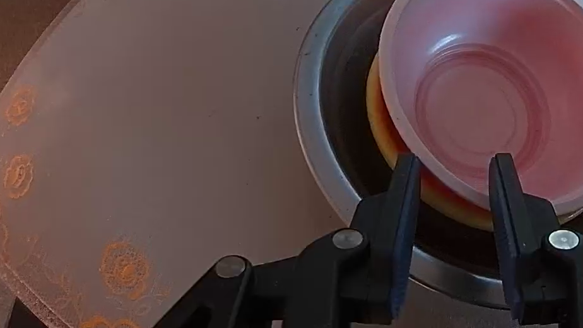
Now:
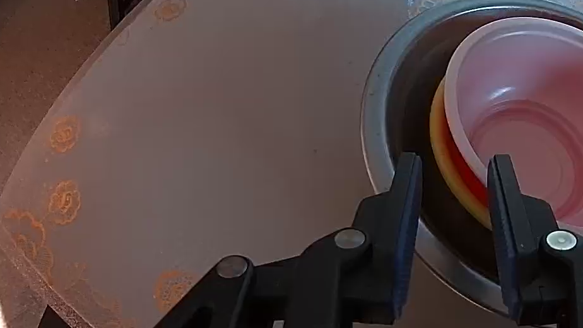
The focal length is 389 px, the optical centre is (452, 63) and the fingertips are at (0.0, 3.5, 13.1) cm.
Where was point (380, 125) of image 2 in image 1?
[313, 85]
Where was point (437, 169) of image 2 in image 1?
[372, 135]
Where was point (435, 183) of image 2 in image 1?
[368, 149]
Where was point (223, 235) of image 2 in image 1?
[168, 207]
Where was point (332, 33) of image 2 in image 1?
[287, 1]
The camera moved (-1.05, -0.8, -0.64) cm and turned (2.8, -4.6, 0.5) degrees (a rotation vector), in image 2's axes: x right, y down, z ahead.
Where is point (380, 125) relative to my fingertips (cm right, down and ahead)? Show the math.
In image 1: (313, 85)
Lens distortion: too large to triangulate
Estimated depth ≈ 14.3 cm
Right of the camera = (x − centre x) × depth / focal length = (380 − 452) × 14.3 / 389 = -2.6 cm
Down from the camera = (y − centre y) × depth / focal length = (125 − 63) × 14.3 / 389 = 2.3 cm
From the fingertips = (right, down, depth) − fingertips = (-2.6, 2.3, 14.3) − (0.0, 3.5, 13.1) = (-2.6, -1.2, 1.2) cm
Between the fingers? no
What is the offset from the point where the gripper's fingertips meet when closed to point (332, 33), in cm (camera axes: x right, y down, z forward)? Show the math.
In image 1: (287, 1)
Lens distortion: too large to triangulate
Estimated depth ≈ 24.5 cm
Right of the camera ≈ -7.8 cm
Down from the camera ≈ -2.0 cm
From the fingertips = (right, down, depth) − fingertips = (-7.8, -2.0, 24.5) − (0.0, 3.5, 13.1) = (-7.8, -5.5, 11.4) cm
Between the fingers? no
